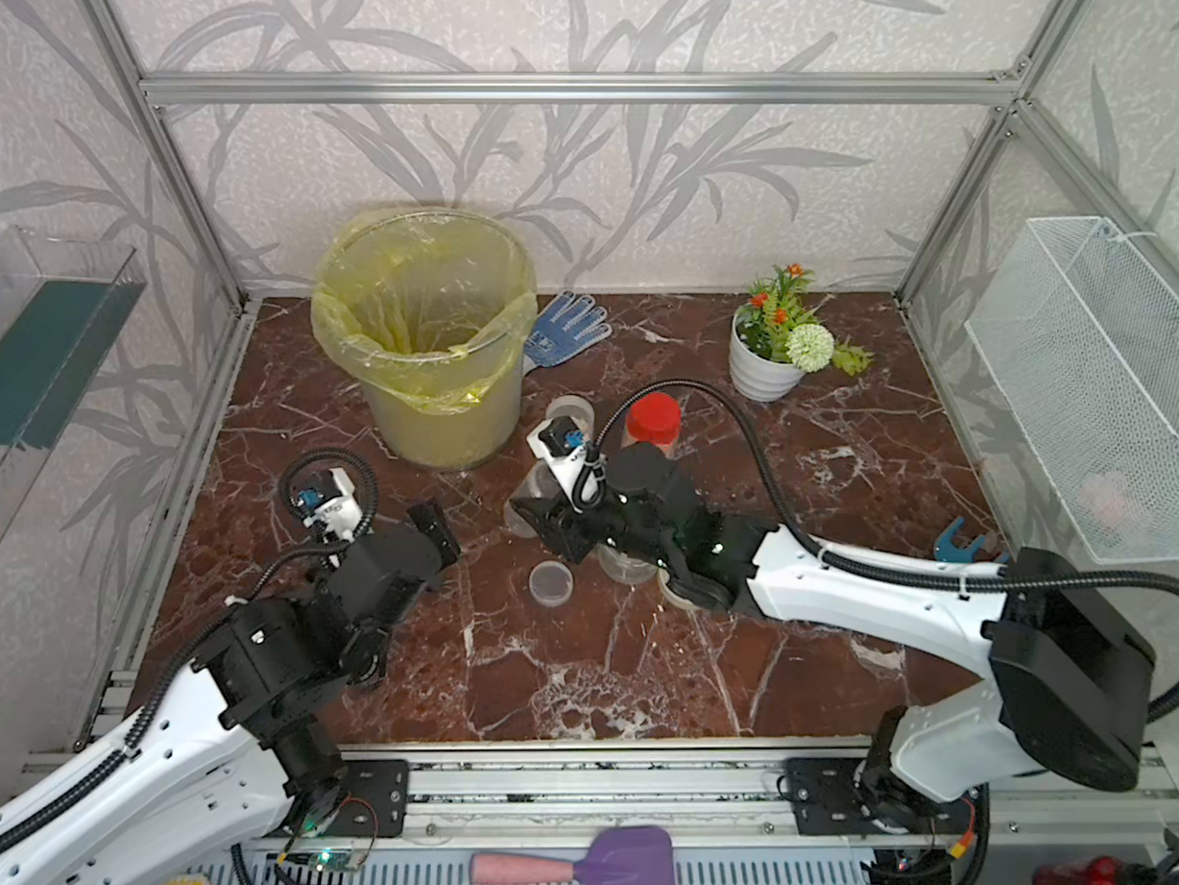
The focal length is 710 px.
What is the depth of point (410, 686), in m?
0.829
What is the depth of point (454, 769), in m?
0.782
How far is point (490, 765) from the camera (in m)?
0.783
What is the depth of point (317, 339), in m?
0.830
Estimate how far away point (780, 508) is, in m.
0.590
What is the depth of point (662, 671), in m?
0.842
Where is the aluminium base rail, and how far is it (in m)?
(461, 795), 0.767 m
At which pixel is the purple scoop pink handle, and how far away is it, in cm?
(622, 866), 70.6 cm
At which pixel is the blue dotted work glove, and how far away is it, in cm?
(570, 323), 118.5 cm
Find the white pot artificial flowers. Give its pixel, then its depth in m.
(774, 340), 0.986 m
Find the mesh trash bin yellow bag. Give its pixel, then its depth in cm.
(434, 311), 101.9 cm
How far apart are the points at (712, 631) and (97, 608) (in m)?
0.780
